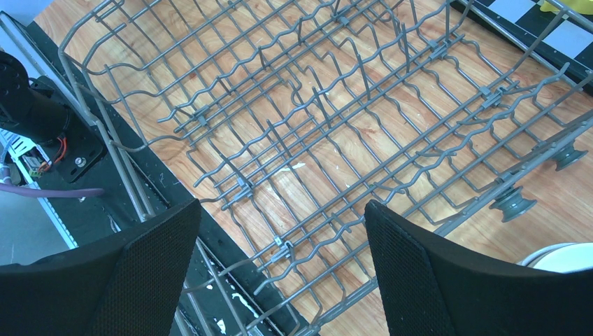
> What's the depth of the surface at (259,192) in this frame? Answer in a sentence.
Measured from the camera, the surface at (259,192) is 36.4 cm away.
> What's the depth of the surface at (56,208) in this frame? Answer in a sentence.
Measured from the camera, the surface at (56,208) is 40.8 cm away.
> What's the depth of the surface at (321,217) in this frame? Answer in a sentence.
Measured from the camera, the surface at (321,217) is 34.3 cm away.
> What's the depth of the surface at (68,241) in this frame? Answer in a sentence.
Measured from the camera, the surface at (68,241) is 39.2 cm away.
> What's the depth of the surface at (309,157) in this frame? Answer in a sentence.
Measured from the camera, the surface at (309,157) is 36.5 cm away.
